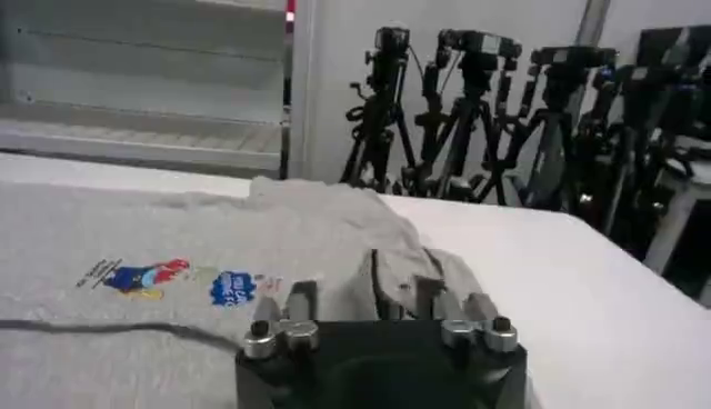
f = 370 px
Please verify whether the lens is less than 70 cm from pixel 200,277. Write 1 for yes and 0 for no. 1
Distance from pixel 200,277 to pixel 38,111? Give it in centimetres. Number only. 119.6
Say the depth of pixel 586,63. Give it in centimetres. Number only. 99.8
